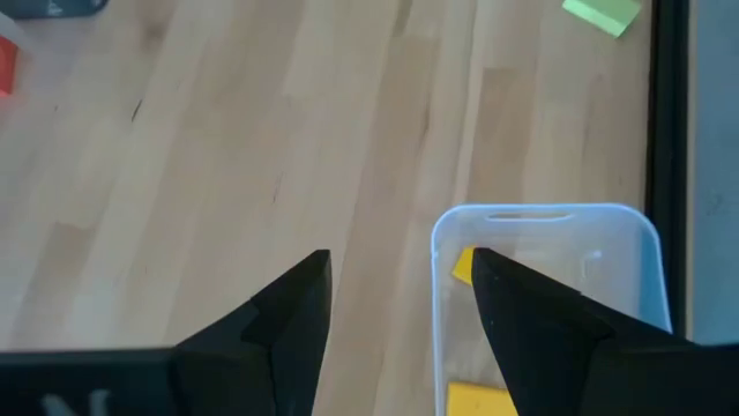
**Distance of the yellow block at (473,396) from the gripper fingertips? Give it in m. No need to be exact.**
0.22 meters.

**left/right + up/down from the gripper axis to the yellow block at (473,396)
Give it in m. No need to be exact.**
0.07 meters right and 0.17 meters down.

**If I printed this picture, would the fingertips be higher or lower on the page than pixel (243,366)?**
Higher.

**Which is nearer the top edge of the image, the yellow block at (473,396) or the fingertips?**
The fingertips.

